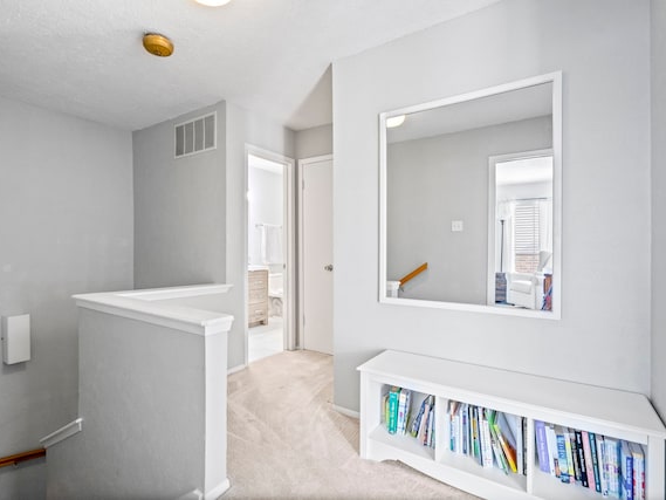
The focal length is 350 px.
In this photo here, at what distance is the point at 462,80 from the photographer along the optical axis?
1853mm

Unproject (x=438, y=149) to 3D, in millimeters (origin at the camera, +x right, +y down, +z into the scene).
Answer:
(599, -574, 1974)

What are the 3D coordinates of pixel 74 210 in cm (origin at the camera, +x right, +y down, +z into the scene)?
(-257, -39, 339)

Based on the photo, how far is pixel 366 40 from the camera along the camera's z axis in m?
2.09

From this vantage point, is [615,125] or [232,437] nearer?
[615,125]

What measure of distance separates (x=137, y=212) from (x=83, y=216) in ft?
1.62

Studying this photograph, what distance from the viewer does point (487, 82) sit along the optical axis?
70.1 inches

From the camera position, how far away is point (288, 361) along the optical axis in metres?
3.31

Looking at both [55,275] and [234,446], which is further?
[55,275]

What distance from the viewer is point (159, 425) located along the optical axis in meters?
1.61

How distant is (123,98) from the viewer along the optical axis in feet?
9.82

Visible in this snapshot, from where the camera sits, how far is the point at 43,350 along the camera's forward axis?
3.14m

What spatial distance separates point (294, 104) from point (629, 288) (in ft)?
8.93

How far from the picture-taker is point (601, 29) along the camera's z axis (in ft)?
4.94

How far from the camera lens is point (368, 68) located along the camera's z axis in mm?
2177

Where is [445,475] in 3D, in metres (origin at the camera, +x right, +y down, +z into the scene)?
(0.50, 1.01, 1.55)

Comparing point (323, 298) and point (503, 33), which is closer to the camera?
point (503, 33)

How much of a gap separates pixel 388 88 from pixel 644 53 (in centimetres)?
117

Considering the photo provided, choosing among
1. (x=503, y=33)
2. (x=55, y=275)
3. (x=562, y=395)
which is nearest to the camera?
(x=562, y=395)

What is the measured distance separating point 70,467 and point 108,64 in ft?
8.95

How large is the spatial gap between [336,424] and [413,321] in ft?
2.57

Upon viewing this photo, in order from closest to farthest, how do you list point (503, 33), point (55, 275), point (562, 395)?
point (562, 395) → point (503, 33) → point (55, 275)

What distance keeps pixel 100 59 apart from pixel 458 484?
3293 mm
